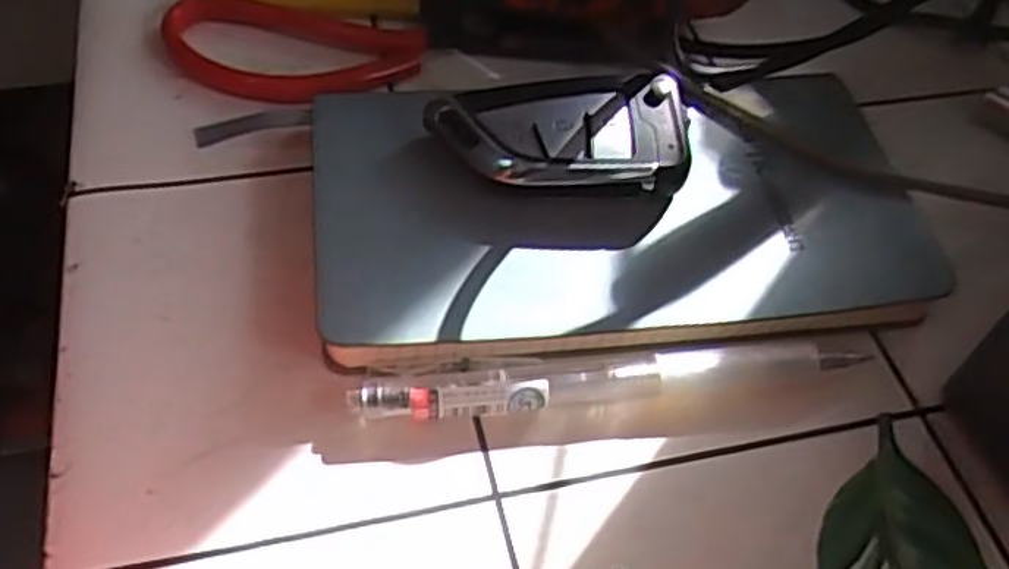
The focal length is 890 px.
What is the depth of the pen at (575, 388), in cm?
23.6
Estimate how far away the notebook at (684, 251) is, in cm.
26.6
